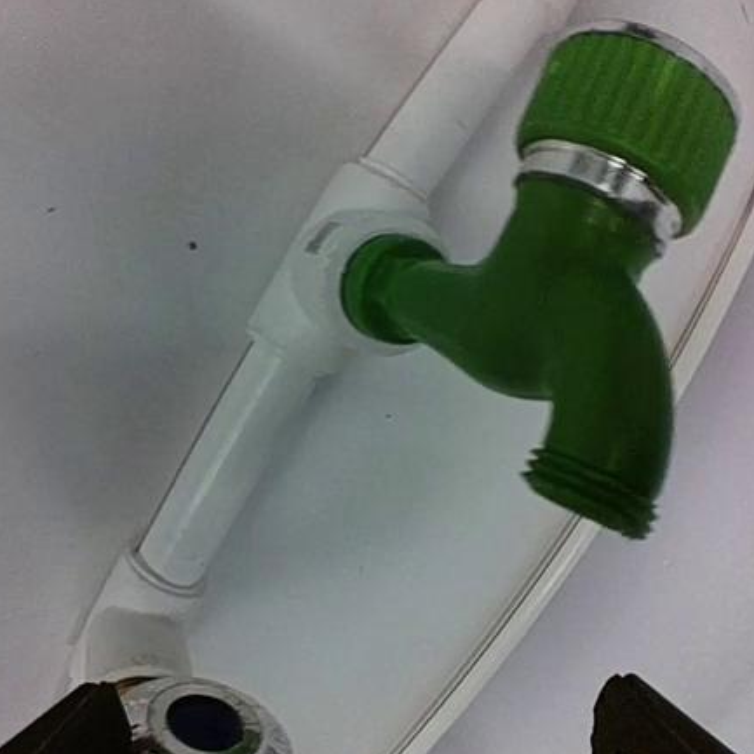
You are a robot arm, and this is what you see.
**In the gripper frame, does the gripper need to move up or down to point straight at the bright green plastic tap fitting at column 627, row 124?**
up

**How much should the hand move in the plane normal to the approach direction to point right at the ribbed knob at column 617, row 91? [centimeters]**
right 3.8 / up 9.8

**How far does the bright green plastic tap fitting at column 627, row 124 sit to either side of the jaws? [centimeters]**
right 3.9

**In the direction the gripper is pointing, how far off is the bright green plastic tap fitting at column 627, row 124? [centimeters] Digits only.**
2.8

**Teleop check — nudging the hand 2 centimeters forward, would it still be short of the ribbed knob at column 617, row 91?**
Yes

